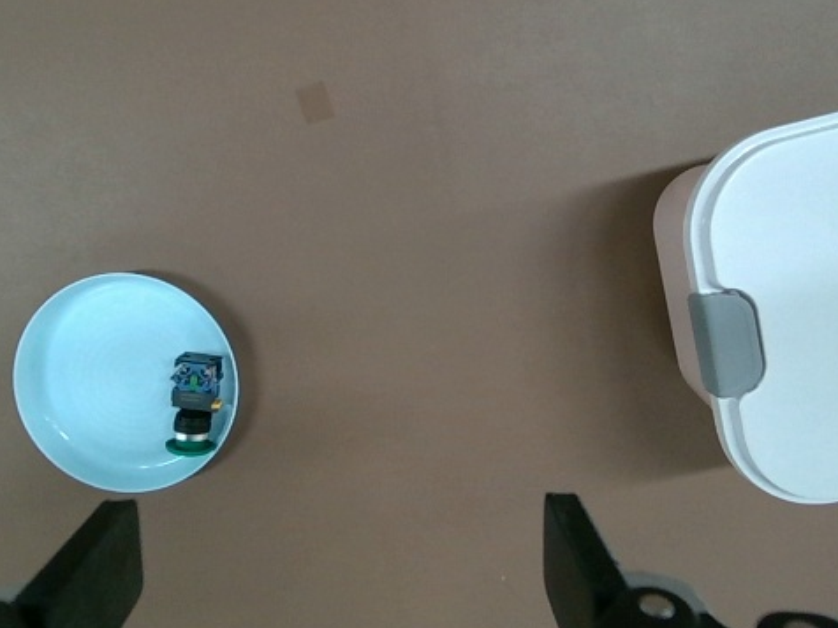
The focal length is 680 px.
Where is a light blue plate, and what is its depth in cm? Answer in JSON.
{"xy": [99, 347], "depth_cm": 56.6}
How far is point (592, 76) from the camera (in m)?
0.538
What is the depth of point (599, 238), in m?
0.553
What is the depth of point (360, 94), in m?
0.542
